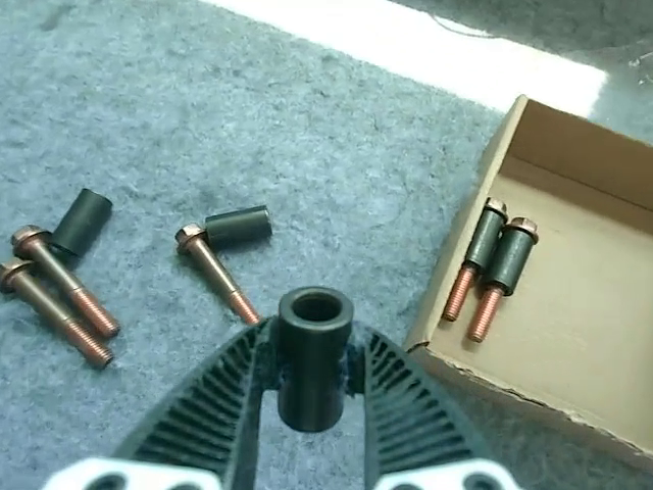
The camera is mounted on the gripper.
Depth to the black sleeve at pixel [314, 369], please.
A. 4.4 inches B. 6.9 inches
A
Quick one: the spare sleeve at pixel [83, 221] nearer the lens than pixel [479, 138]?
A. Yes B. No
A
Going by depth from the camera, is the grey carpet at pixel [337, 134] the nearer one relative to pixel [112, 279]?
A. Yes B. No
B
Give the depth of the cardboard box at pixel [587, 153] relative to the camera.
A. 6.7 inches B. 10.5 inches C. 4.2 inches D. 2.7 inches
B
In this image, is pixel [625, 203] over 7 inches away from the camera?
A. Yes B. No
A
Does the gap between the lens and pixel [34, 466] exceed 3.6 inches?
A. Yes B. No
A
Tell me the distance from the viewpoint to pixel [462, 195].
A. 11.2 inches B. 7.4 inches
A
